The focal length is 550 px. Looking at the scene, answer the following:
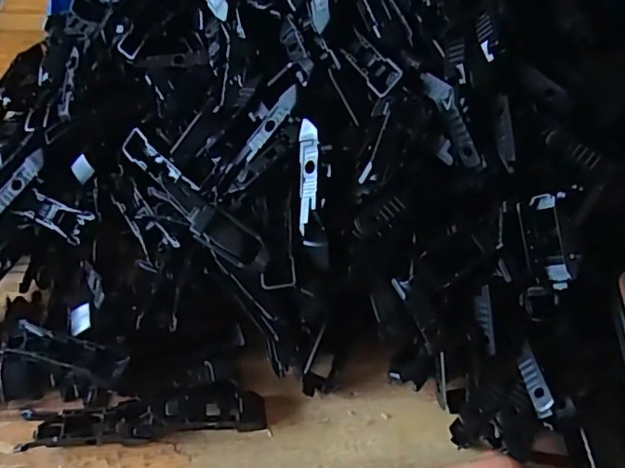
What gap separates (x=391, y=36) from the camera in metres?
0.340

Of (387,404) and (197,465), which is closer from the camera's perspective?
(197,465)

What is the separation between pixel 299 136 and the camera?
0.313 metres

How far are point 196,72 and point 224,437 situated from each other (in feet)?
0.762

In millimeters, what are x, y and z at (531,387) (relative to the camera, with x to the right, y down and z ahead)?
(118, 83, 298)

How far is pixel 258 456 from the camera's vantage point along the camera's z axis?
29.4 cm

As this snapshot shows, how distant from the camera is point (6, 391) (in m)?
0.295

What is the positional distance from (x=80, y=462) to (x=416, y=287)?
196 millimetres

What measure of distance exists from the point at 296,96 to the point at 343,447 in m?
0.200

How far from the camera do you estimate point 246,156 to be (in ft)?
1.082

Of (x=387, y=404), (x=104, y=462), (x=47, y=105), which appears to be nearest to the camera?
(x=104, y=462)

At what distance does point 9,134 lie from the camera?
0.385 metres

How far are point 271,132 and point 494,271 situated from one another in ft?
0.495

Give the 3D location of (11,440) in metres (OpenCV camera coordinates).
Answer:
(-0.157, 0.108, 0.288)

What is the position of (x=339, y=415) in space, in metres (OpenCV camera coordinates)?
(0.015, 0.103, 0.313)

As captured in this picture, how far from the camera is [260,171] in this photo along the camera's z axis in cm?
31.6

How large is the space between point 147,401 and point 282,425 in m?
0.074

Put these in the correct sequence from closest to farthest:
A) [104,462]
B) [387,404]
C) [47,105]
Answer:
[104,462], [387,404], [47,105]

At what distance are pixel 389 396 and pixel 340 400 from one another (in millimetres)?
29

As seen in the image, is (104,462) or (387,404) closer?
(104,462)

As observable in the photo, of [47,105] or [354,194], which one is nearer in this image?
[354,194]

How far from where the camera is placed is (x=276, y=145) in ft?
1.054

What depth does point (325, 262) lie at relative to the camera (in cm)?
30.1
